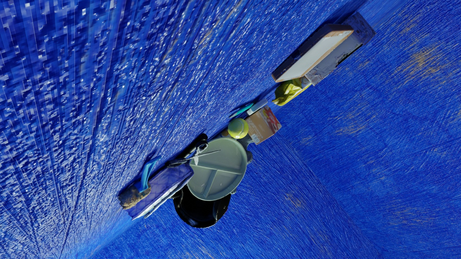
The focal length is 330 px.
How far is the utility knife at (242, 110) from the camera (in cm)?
92.8
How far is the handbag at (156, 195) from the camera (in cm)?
91.9
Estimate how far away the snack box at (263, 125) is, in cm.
111.2
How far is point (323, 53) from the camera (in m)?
0.76
